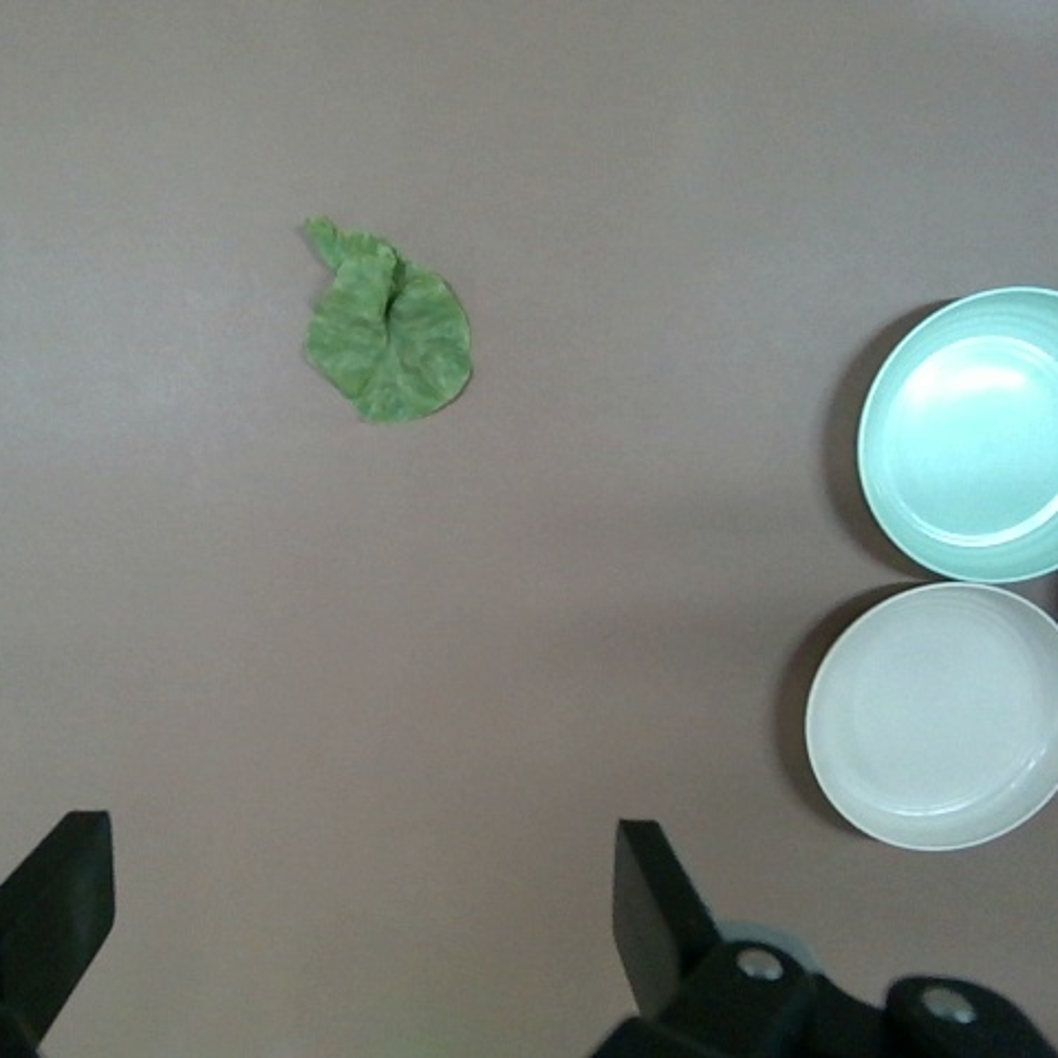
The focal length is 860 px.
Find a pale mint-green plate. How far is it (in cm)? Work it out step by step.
Position in the image: (988, 430)
Opposite edges: (987, 292), (987, 580)
Size in pixels = 580 − 292 = 288 px
Physical size ≈ 19.5 cm
Distance = focal length × physical size / size in pixels = 860 × 19.5 / 288 = 58.2 cm
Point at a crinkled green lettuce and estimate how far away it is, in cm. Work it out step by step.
Position in the image: (391, 331)
Opposite edges: (389, 245), (389, 422)
Size in pixels = 422 − 245 = 177 px
Physical size ≈ 11.7 cm
Distance = focal length × physical size / size in pixels = 860 × 11.7 / 177 = 56.8 cm
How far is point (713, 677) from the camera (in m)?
0.622
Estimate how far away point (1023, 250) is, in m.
0.578
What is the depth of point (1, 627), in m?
0.622
